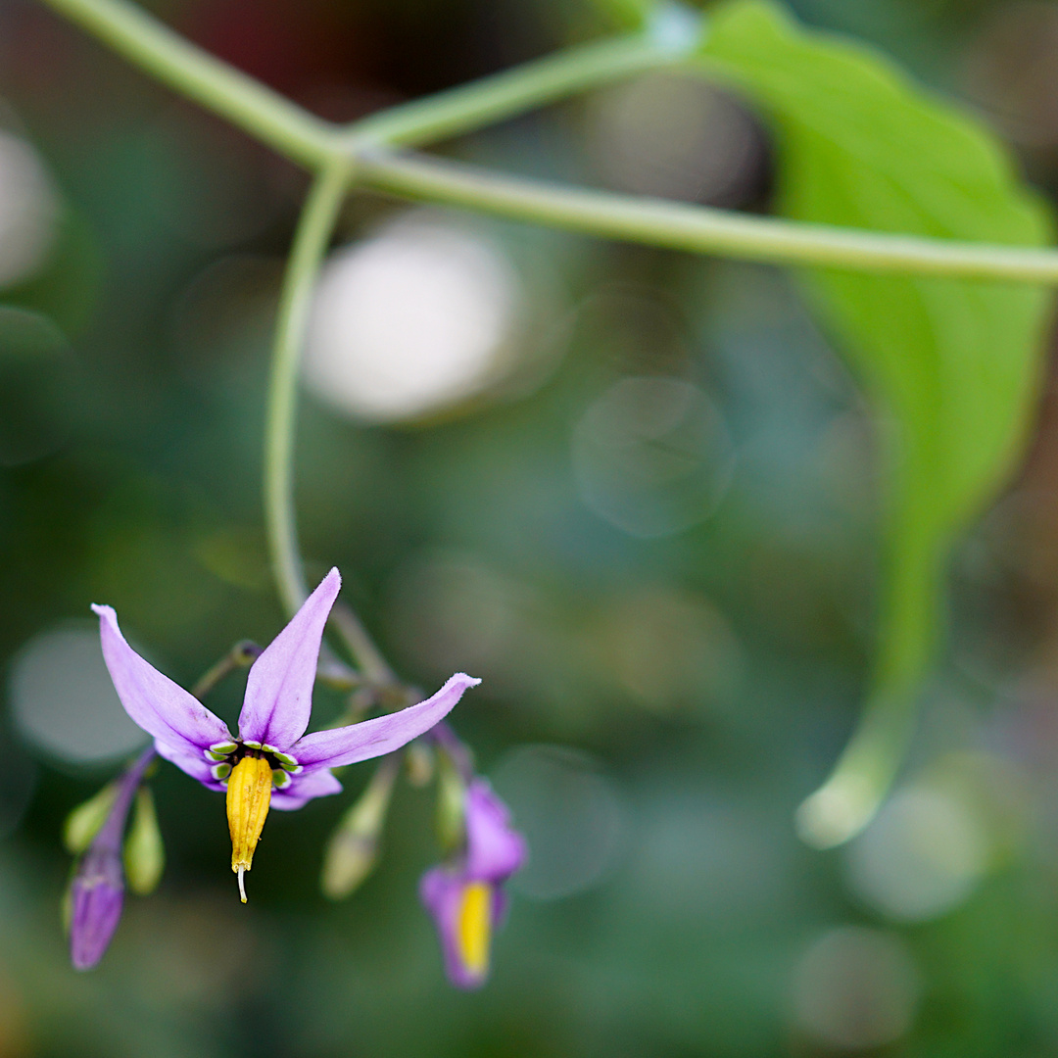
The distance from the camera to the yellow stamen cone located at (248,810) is 92 millimetres.
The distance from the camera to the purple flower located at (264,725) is 88 millimetres.
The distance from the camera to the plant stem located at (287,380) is 108 millimetres.
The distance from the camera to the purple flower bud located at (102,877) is 105 millimetres.
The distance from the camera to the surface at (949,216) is 138 millimetres.
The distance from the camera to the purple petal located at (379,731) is 85 millimetres.
